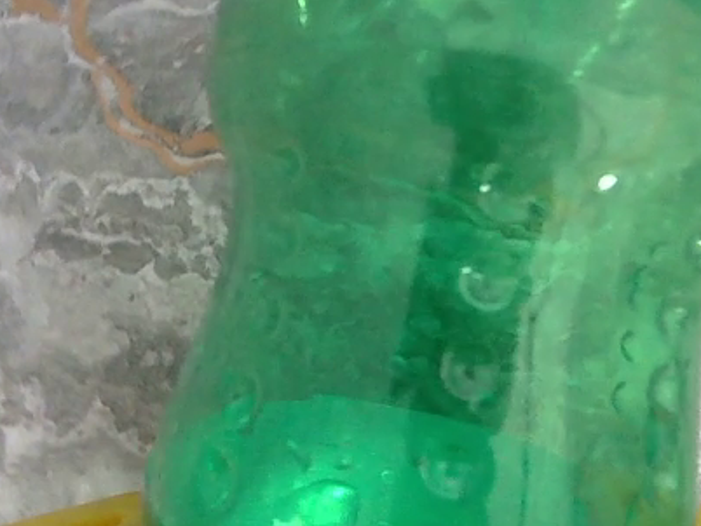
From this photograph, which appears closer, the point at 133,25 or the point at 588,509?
the point at 588,509

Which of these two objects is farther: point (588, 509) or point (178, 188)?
point (178, 188)

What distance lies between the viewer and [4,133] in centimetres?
10.4

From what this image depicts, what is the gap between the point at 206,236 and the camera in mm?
107

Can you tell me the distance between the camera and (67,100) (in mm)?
104

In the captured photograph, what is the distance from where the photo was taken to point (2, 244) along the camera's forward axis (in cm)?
10.5

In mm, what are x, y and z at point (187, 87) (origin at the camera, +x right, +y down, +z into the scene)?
(-25, -27, 105)

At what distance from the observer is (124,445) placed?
0.353ft

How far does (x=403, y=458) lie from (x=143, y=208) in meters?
0.071

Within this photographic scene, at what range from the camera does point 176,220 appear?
0.348ft

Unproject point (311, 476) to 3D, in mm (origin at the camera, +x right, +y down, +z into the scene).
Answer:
(-3, 16, 50)

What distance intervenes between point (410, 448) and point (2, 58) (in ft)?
0.299

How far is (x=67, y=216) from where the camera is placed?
0.105m

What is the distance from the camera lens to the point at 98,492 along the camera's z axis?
0.108 meters

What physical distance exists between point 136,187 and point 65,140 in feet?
0.043

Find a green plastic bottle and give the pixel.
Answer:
[473, 281]
